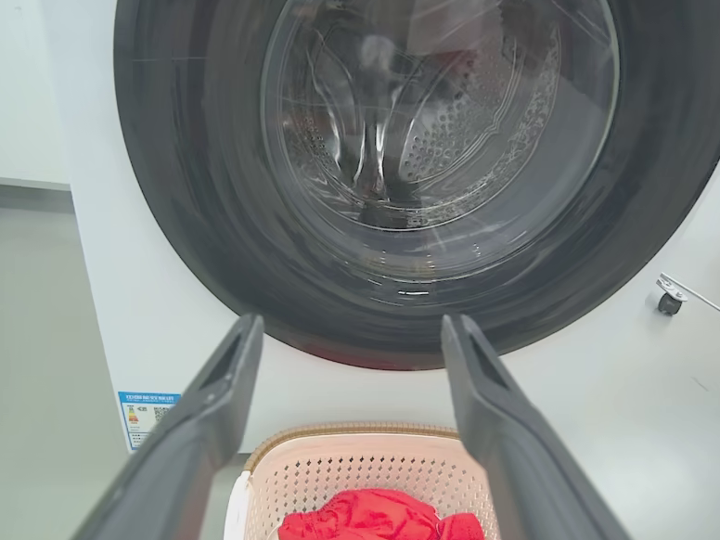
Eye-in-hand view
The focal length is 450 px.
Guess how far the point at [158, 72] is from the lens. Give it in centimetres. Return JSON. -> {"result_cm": 33}
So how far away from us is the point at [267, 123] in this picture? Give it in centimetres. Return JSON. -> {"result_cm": 39}
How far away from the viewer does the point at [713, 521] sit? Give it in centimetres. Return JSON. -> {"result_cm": 68}
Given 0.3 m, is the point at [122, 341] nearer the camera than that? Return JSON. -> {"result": false}
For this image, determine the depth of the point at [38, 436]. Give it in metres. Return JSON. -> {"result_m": 0.60}
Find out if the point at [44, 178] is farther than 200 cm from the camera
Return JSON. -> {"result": false}
